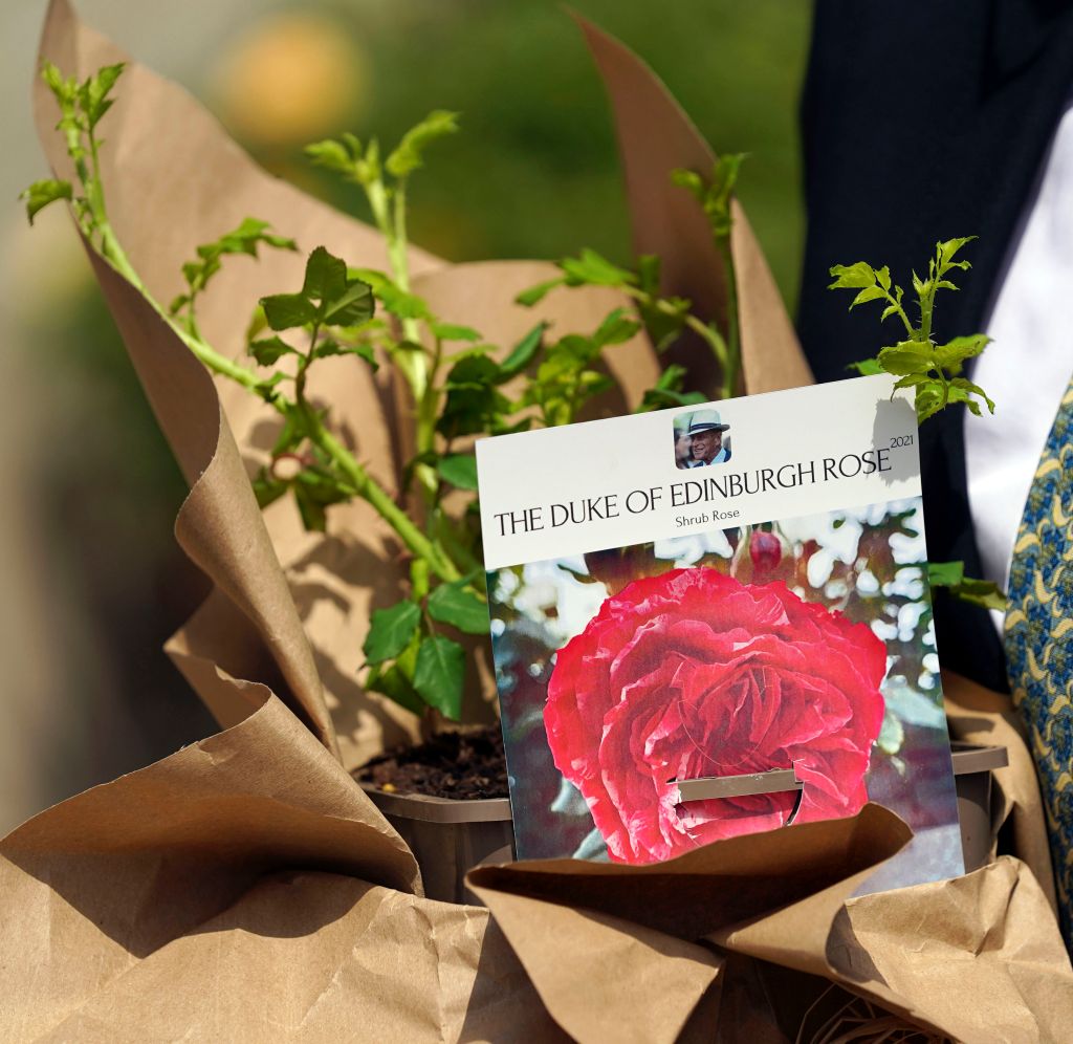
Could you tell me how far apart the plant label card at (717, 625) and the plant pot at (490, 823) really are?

About 9.1 centimeters

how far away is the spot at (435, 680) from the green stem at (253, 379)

About 13.1 centimeters

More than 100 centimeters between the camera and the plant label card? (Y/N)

N

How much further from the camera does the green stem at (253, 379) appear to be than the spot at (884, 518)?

About 10.5 centimeters

